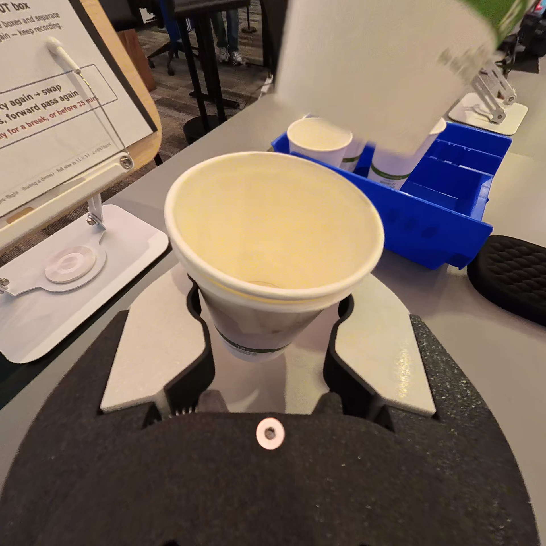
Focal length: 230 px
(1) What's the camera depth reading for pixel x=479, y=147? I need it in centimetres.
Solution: 35.2 centimeters.
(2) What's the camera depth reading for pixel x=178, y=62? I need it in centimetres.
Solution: 284.2 centimeters.
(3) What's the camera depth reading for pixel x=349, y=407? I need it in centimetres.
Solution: 7.0 centimeters.
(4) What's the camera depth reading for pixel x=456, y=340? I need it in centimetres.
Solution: 27.3 centimeters.
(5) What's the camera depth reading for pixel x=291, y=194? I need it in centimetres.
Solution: 13.1 centimeters.
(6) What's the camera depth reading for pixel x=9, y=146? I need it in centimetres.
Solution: 17.6 centimeters.
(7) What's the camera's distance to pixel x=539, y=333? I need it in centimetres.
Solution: 27.9 centimeters.
